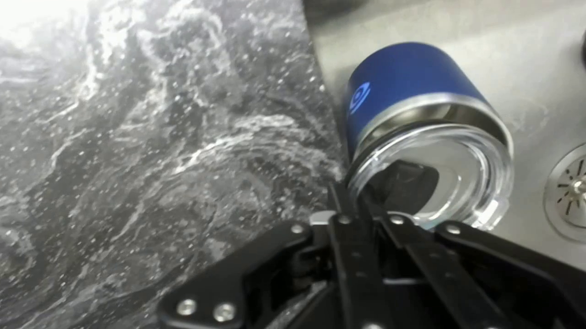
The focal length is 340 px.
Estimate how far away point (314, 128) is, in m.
0.193
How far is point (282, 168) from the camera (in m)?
0.198
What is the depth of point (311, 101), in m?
0.190
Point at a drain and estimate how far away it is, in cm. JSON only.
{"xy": [564, 200], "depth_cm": 35.1}
